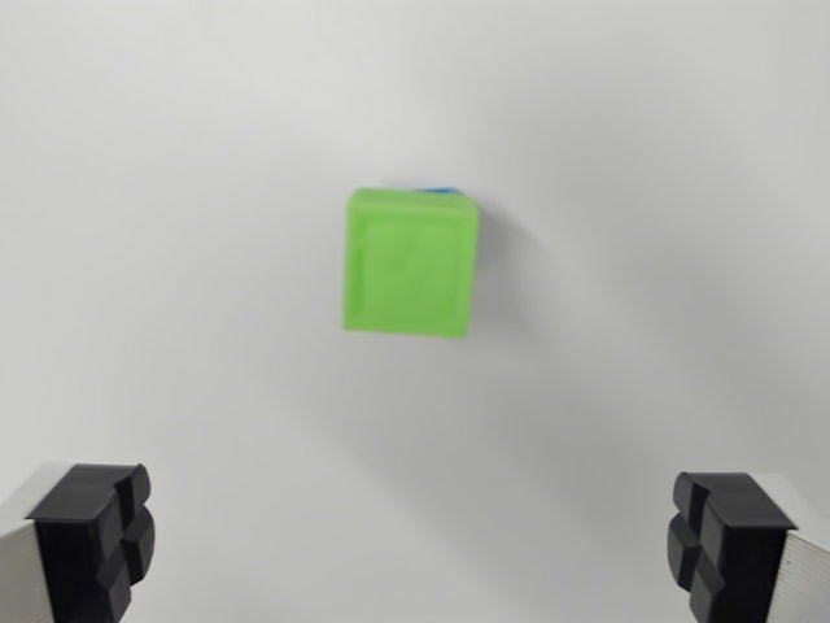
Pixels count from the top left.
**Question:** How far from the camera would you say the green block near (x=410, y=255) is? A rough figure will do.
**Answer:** 27 centimeters

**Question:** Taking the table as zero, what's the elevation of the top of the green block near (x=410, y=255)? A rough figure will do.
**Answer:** 11 centimeters

